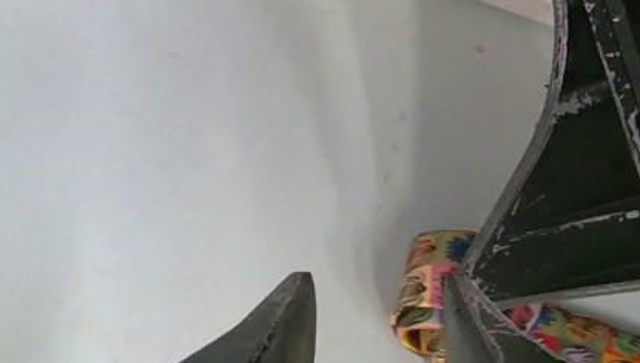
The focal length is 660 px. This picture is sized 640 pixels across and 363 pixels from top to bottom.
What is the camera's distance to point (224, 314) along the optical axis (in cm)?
25.8

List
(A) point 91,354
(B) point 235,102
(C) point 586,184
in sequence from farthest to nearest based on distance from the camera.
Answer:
(B) point 235,102
(A) point 91,354
(C) point 586,184

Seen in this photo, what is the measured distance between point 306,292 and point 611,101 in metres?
0.115

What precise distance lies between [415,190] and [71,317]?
146mm

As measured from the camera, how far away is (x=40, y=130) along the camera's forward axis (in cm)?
27.7

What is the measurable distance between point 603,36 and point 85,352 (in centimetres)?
20.6

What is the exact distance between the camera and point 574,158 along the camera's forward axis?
203 millimetres

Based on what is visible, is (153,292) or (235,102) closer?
(153,292)

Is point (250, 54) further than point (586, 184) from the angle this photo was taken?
Yes

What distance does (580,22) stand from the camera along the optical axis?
0.194 meters

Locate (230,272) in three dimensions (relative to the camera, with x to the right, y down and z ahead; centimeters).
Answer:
(-3.5, 3.6, 26.5)

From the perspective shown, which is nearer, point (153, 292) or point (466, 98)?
point (153, 292)

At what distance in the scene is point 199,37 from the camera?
0.304 metres

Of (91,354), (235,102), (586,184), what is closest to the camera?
(586,184)

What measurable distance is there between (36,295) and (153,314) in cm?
4.2

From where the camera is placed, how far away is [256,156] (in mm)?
285

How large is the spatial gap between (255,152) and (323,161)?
2.9cm

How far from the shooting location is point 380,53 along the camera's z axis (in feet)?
1.029

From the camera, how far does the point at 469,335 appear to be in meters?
0.105

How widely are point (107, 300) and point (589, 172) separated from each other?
0.179 m

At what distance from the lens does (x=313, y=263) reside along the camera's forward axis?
0.271 meters

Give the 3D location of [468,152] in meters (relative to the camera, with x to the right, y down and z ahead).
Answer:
(0.068, -0.013, 0.300)

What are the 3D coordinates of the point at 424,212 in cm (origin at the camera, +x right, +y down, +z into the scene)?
(4.6, 1.4, 28.5)
